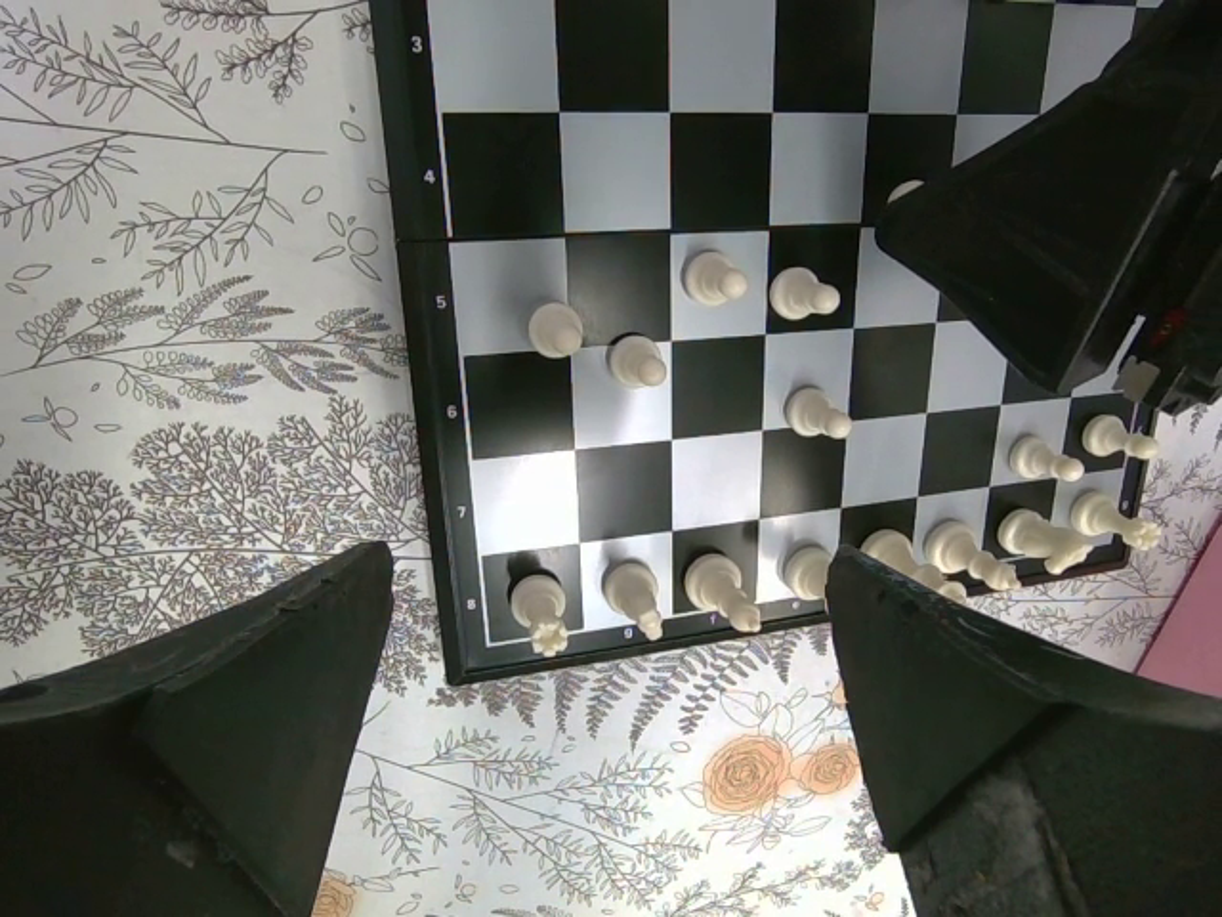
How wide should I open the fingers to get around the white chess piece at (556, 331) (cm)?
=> ~1.6 cm
